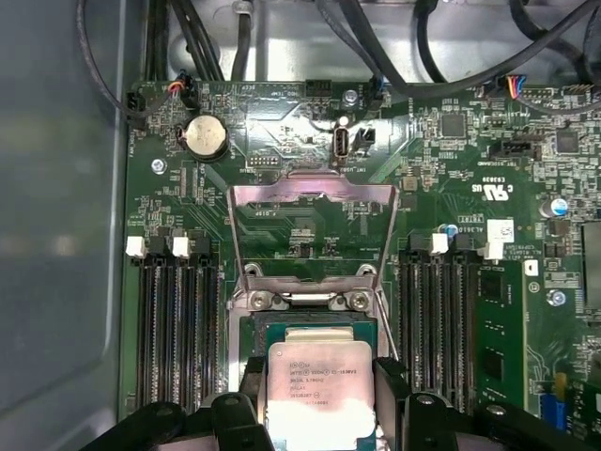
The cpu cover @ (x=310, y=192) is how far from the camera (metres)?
0.182m
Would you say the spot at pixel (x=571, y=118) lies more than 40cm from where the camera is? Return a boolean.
false
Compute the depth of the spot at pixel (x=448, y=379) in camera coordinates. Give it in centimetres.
17.5cm
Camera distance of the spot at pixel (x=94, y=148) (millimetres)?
159mm
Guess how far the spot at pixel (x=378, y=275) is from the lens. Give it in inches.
7.1in
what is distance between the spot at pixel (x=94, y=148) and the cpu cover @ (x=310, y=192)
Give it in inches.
3.9in
